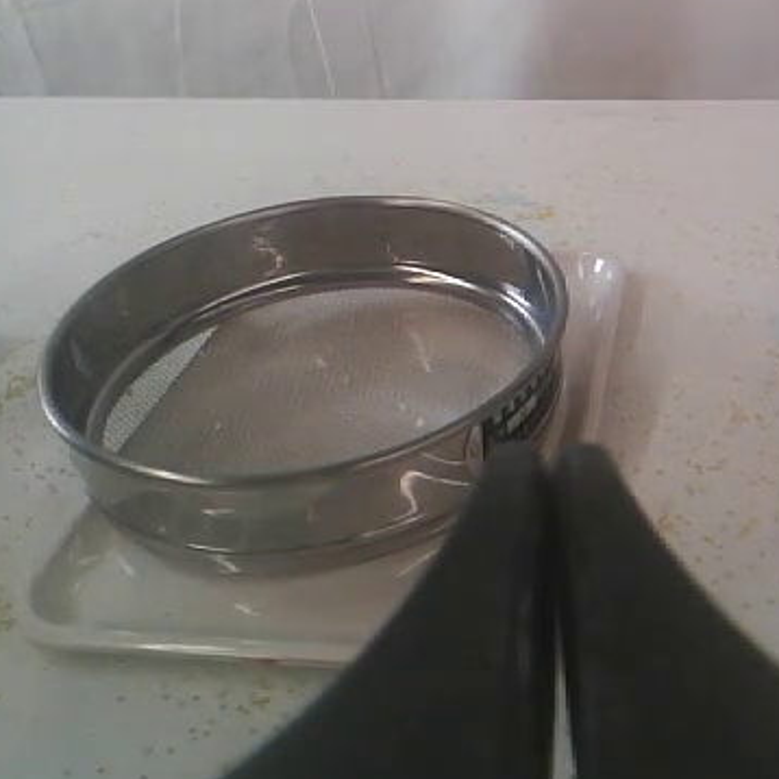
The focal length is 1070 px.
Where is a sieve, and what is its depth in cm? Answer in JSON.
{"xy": [286, 390], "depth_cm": 47.8}
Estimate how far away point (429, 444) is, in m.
0.36
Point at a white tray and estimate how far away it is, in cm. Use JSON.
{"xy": [92, 592], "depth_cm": 37.8}
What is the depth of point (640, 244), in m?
0.57
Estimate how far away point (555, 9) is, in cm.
81.9
